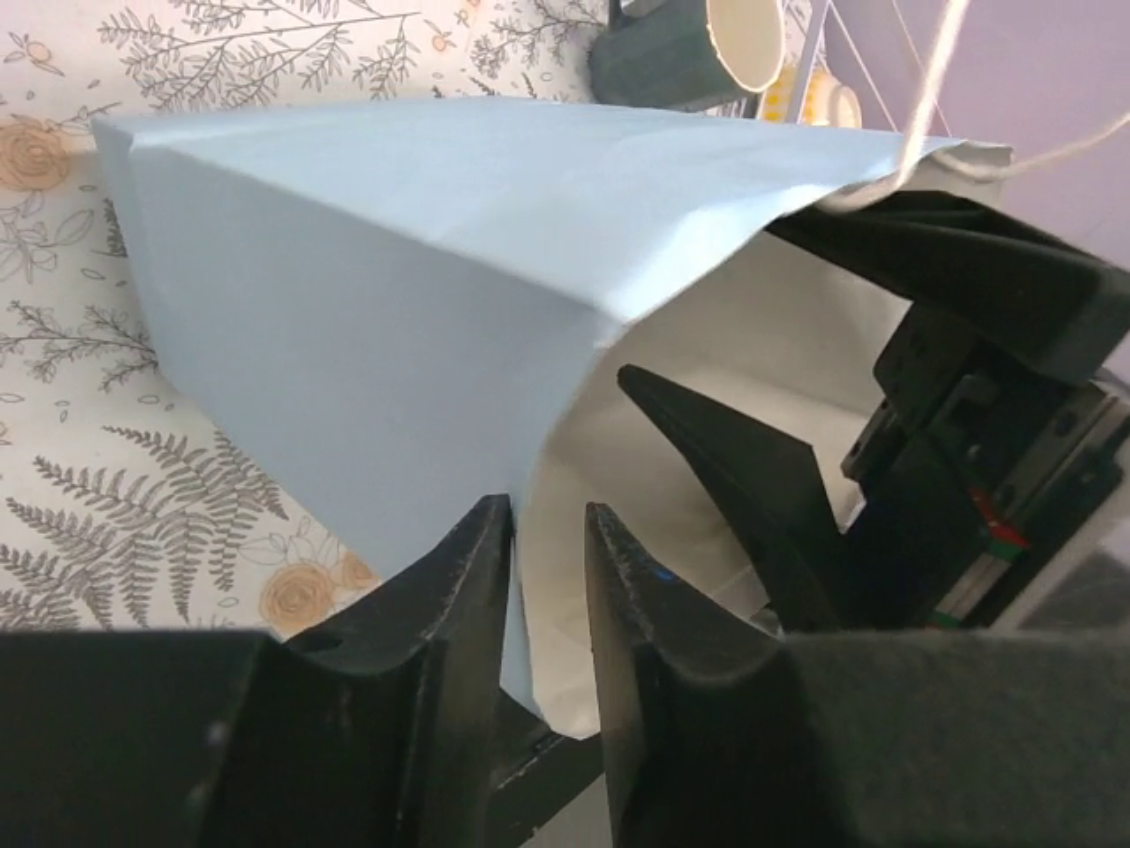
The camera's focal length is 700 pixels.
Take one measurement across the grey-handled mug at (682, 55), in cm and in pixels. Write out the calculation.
True size ≈ 12.7 cm
Edges: (590, 55), (783, 55)
Size in the image = 783 - 590 = 193 px
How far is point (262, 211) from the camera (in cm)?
18.9
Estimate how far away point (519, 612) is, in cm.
15.7
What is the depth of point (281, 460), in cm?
24.3
